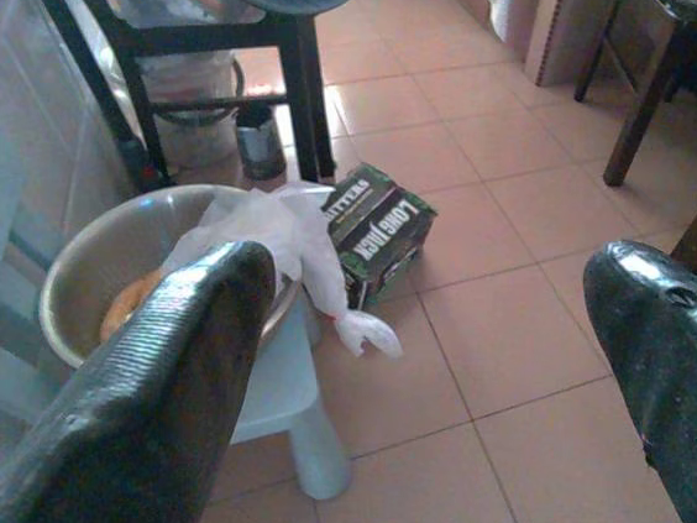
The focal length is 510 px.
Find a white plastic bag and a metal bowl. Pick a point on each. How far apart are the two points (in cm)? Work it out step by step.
White plastic bag: pixel (287, 221), depth ≈ 54.9 cm
Metal bowl: pixel (130, 240), depth ≈ 63.8 cm
Gap across the image ≈ 22.1 cm
Depth gap = 63.8 − 54.9 = 8.9 cm
Straight-line distance = √(gap across the image² + depth gap²) = √(22.1² + 8.9²) = 23.8 cm
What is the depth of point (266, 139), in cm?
113.1
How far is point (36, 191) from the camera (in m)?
0.686
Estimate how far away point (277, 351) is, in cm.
60.7
